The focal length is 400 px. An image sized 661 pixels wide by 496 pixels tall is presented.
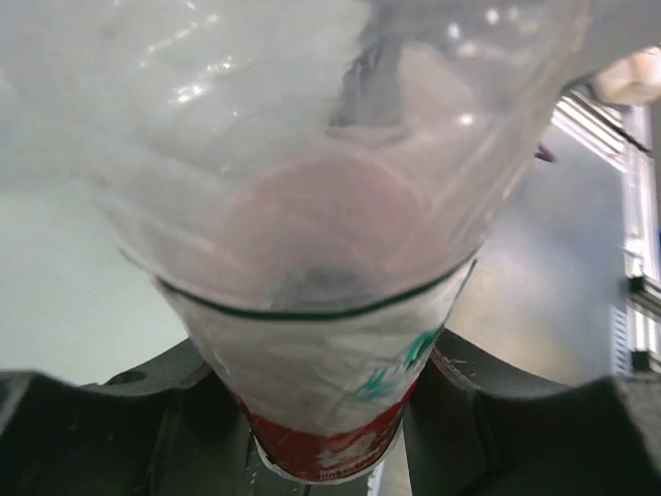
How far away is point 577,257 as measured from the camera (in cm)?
60.3

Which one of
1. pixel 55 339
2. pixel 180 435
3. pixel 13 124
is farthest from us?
pixel 13 124

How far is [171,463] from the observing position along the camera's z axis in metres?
0.064

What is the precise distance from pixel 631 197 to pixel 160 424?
0.874m

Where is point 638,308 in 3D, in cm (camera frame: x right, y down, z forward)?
(48.2, 9.1, 63.1)

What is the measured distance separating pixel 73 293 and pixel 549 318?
0.548 metres

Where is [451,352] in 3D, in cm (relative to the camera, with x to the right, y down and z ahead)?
(2.6, 2.3, 9.0)

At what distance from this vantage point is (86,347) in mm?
314

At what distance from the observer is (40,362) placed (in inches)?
11.76

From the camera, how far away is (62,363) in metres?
0.304

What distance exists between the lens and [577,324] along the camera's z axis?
56.1 centimetres

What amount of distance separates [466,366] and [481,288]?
0.449 m

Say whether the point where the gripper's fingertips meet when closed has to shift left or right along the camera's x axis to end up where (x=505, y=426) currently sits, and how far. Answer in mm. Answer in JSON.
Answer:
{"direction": "right", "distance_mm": 23}

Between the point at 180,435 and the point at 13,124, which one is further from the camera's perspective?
the point at 13,124

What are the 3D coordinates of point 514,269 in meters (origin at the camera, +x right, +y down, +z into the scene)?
(0.241, 0.024, 0.536)

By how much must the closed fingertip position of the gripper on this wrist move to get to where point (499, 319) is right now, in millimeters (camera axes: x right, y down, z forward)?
(207, 67, 349)

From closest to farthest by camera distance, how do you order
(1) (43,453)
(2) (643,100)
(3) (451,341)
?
(1) (43,453) → (3) (451,341) → (2) (643,100)

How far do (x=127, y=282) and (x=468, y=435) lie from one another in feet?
1.110

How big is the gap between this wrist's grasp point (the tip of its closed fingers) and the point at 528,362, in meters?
0.445

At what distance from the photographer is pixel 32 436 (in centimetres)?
3.8

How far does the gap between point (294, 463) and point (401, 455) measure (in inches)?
14.77

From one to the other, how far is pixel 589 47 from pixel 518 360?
34.9 cm

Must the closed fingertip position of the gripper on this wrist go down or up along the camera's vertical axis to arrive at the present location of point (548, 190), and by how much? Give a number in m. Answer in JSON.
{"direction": "up", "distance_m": 0.111}

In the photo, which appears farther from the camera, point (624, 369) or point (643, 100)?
point (643, 100)

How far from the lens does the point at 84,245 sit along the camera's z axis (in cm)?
33.2

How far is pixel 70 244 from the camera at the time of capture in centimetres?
32.8

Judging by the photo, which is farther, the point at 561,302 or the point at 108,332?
the point at 561,302
